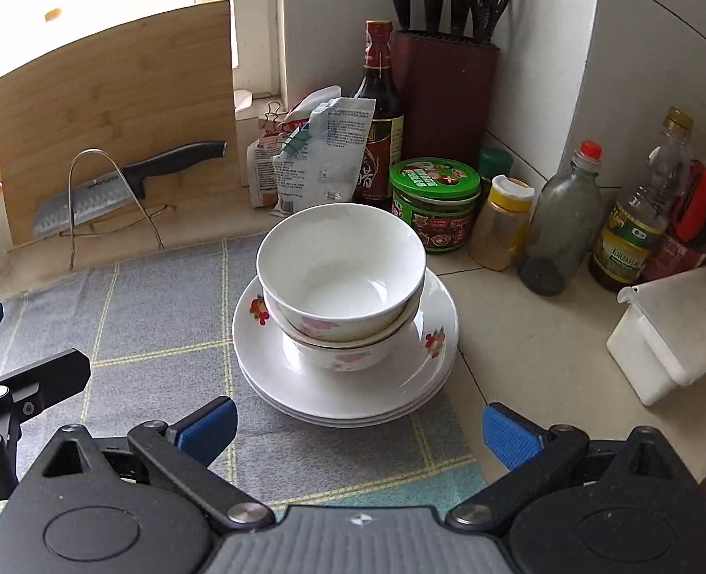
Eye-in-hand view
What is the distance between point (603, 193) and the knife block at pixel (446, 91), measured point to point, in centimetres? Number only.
21.8
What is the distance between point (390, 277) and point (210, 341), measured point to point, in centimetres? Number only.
18.1
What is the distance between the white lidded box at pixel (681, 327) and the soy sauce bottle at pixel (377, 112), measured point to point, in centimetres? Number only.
38.8
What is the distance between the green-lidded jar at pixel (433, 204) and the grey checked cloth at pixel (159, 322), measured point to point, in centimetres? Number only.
30.6
